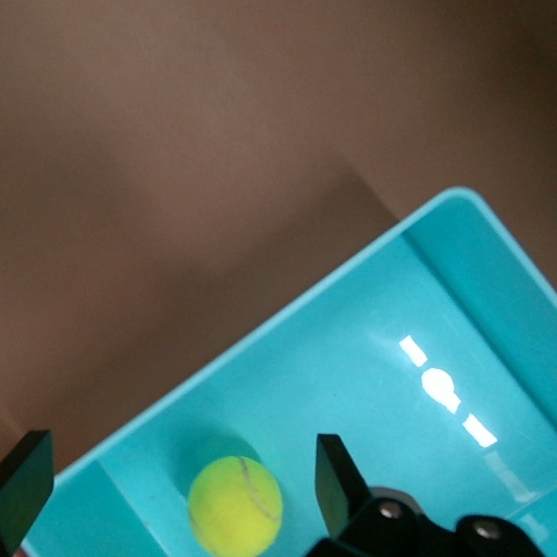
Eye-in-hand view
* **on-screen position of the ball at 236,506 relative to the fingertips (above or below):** below
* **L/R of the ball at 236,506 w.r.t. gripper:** right
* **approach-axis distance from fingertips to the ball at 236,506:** 10.2 cm
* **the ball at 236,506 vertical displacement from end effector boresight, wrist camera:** down by 9.2 cm
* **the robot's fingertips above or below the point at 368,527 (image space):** above
